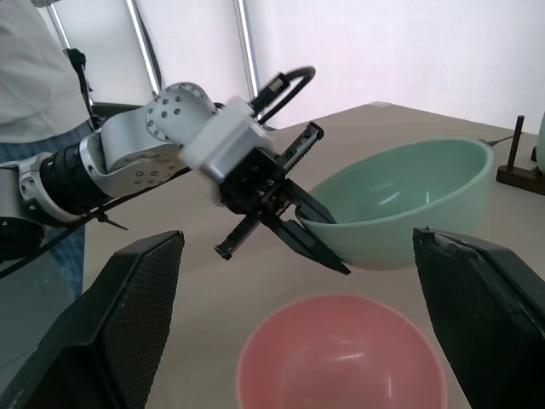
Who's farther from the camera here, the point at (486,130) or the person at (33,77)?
The person at (33,77)
